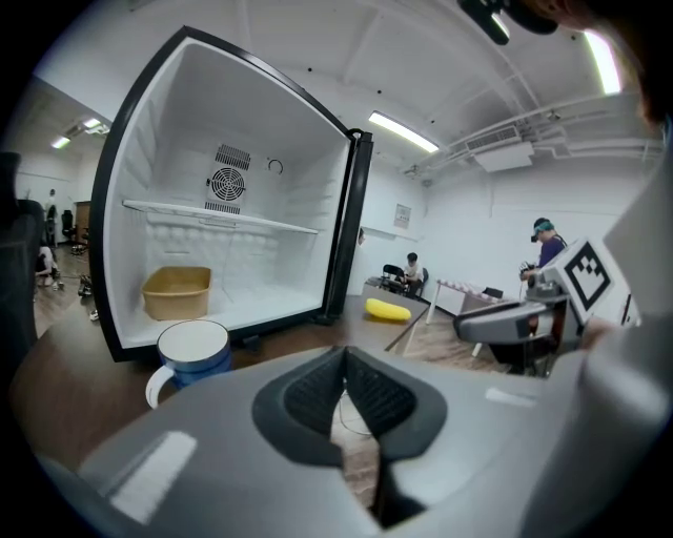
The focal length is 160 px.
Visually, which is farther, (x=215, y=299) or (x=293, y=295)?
(x=293, y=295)

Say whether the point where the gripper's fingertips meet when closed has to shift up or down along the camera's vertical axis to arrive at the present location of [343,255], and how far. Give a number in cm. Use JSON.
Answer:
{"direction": "up", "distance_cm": 8.0}

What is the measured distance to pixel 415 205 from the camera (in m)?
3.944

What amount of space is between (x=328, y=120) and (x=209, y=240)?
392 millimetres

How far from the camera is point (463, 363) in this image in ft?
4.578

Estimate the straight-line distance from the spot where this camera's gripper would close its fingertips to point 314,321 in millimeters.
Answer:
298

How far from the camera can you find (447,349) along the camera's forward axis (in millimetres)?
1675

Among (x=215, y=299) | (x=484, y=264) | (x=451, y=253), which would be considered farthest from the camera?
(x=451, y=253)

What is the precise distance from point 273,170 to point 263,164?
1.45 inches

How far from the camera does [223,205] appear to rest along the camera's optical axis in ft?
1.071

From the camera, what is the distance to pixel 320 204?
1.220 ft

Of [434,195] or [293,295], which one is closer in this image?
[293,295]

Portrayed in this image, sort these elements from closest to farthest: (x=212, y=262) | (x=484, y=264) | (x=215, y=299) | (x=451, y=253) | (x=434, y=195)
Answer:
(x=215, y=299) < (x=212, y=262) < (x=484, y=264) < (x=451, y=253) < (x=434, y=195)

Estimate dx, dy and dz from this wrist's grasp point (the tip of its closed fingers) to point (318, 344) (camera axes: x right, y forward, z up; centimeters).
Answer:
(-5.5, 20.0, -10.7)

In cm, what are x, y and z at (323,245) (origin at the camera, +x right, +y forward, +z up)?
(-4.1, 37.0, 5.2)

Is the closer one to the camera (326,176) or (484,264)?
(326,176)

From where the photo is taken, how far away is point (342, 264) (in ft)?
1.207

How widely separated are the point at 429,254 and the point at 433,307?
187.3 centimetres

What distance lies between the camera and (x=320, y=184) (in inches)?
14.59

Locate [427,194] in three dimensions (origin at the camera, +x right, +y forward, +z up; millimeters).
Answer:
(2499, 4011, 2093)

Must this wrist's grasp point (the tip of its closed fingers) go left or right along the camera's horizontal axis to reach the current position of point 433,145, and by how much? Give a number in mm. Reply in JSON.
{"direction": "right", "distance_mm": 1529}

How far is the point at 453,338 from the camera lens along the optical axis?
1972 mm

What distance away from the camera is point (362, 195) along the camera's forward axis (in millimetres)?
347

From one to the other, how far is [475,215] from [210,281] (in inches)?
160.96

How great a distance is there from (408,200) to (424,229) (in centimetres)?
93.5

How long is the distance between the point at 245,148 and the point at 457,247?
397.4 centimetres

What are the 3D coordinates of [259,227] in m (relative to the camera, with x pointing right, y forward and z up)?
(-0.236, 0.422, 0.116)
